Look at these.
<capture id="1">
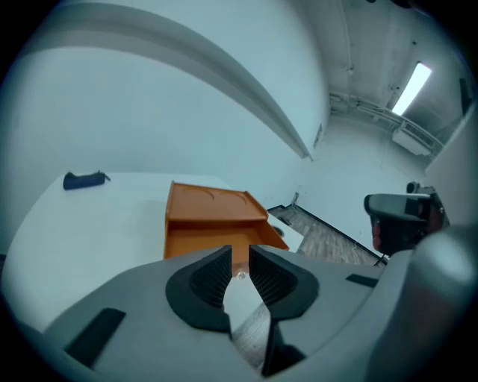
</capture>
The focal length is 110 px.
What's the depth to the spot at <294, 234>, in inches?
Approximately 15.4 inches
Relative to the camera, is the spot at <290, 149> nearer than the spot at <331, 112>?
Yes
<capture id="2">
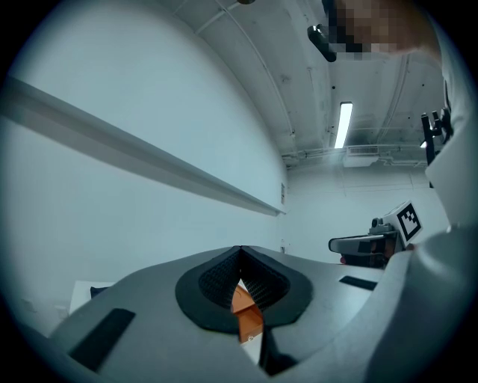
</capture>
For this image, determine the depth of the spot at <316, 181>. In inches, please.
Approximately 122.6 inches
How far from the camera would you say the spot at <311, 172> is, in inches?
Approximately 128.8 inches
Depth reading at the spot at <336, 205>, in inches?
Approximately 103.1 inches
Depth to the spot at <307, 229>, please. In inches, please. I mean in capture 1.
Approximately 82.6 inches
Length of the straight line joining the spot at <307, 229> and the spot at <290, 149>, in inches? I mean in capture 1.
Approximately 65.1 inches
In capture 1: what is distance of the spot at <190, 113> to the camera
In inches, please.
Approximately 23.1 inches
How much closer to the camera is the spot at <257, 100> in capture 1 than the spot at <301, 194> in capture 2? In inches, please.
95.0 inches
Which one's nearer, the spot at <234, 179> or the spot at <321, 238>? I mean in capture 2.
The spot at <234, 179>
